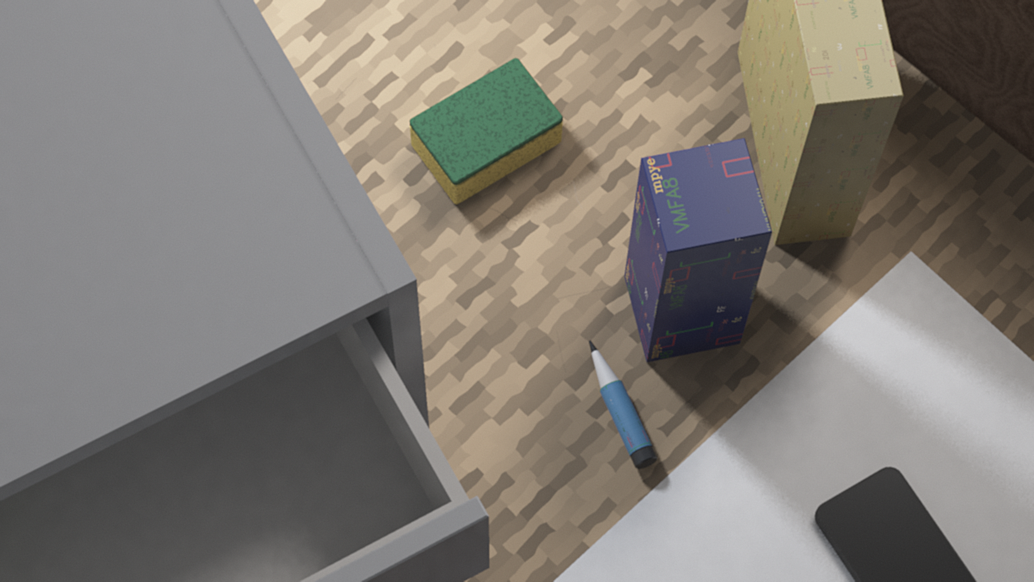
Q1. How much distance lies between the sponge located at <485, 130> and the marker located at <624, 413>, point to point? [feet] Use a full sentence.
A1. In the real scene, the sponge located at <485, 130> and the marker located at <624, 413> are separated by 0.8 feet, point to point.

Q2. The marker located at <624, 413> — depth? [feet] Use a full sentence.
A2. The estimated depth of the marker located at <624, 413> from the camera is 4.9 feet.

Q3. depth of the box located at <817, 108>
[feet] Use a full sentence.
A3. The box located at <817, 108> lies at roughly 4.5 feet from the camera.

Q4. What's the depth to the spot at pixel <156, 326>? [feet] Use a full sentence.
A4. In this image, the depth of the spot at pixel <156, 326> is roughly 3.4 feet.

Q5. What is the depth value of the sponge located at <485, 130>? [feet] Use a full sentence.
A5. From the viewpoint of this photo, the sponge located at <485, 130> is 5.1 feet away.

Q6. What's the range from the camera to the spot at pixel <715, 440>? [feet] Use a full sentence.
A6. Looking through the camera, the spot at pixel <715, 440> is about 4.9 feet away.

